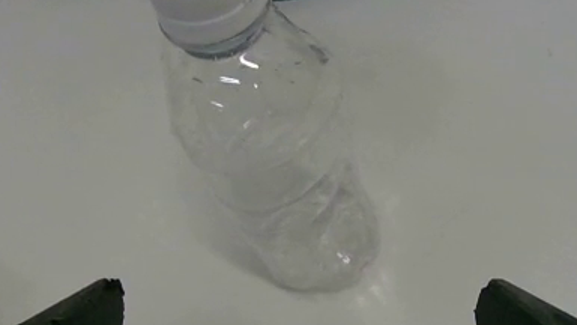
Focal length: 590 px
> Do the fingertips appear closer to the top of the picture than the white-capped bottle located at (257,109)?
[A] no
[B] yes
[A] no
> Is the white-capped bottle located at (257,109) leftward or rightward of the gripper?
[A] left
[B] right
[A] left
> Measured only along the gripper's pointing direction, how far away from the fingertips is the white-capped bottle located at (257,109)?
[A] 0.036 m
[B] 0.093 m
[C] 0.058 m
[C] 0.058 m
